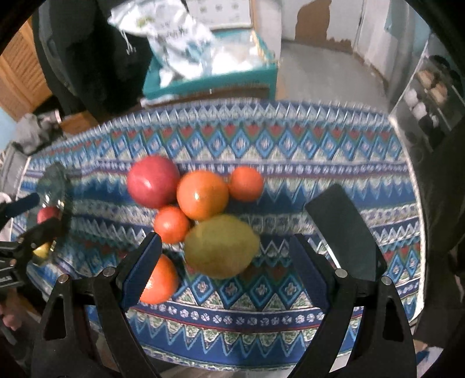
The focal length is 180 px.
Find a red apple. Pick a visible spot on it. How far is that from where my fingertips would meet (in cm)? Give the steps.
Where the fingertips would meet: pixel (226, 237), depth: about 12.9 cm
Red apple: pixel (154, 177), depth: about 19.4 cm
Forward = object depth - fingertip depth = 19.4 - 12.9 = 6.5 cm
Right of the fingertips: about -8.2 cm
Down from the fingertips: about -4.8 cm
Total distance = sqrt(forward^2 + right^2 + down^2) = sqrt(6.5^2 + (-8.2)^2 + (-4.8)^2) = 11.5 cm
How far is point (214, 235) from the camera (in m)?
0.171
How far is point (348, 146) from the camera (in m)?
0.242
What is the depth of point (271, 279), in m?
0.197
